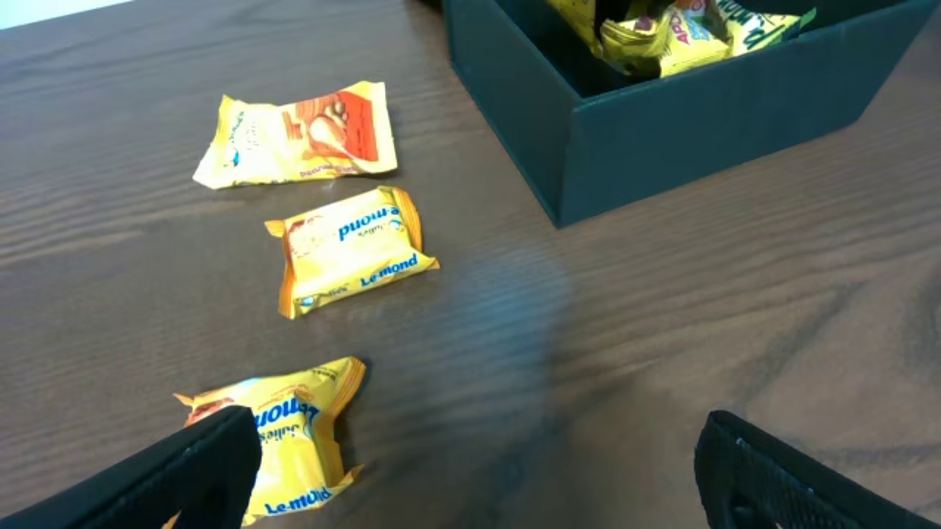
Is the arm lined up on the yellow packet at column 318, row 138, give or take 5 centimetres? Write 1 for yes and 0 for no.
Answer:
0
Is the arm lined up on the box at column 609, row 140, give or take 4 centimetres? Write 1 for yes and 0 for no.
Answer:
0
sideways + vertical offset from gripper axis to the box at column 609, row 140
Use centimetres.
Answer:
right: 6.3 centimetres, up: 2.7 centimetres
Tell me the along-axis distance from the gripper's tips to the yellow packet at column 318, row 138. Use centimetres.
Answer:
21.4 centimetres
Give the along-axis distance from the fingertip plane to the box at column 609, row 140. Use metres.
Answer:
0.153 metres
